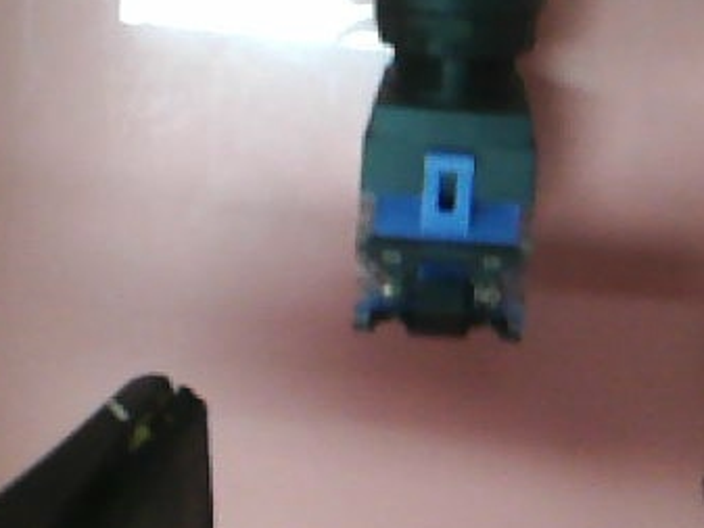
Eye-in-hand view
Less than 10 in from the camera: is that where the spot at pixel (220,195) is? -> yes
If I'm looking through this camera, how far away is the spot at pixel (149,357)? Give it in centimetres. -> Close to 21.9 cm.
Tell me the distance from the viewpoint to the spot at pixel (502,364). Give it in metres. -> It's about 0.214 m away.
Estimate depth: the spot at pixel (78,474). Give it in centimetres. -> The camera is 9.4 cm from the spot at pixel (78,474).
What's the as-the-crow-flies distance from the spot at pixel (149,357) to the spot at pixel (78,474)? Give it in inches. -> My estimate is 5.0 in.
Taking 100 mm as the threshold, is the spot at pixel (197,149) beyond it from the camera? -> yes
